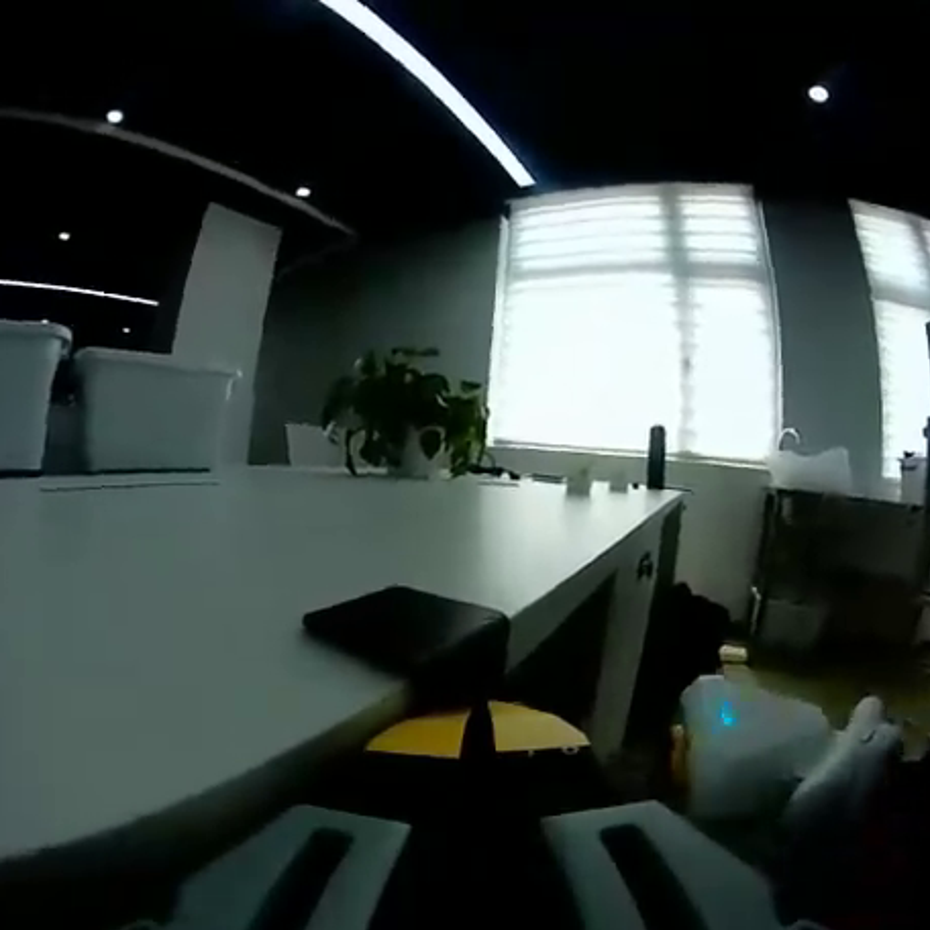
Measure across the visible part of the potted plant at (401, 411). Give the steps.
Physical size ≈ 39.2 cm
Opposite edges: (323, 411), (486, 411)
Size in the image = 486 − 323 = 163 px
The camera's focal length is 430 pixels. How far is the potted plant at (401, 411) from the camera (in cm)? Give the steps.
Depth = focal length × physical size ÷ size in the image = 430 × 39.2 ÷ 163 = 103.4 cm
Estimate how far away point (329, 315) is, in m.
3.375
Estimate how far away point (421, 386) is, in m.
0.978
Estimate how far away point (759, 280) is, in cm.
181.9
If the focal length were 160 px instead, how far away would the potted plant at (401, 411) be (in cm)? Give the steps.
Depth = focal length × physical size ÷ size in the image = 160 × 39.2 ÷ 163 = 38.5 cm
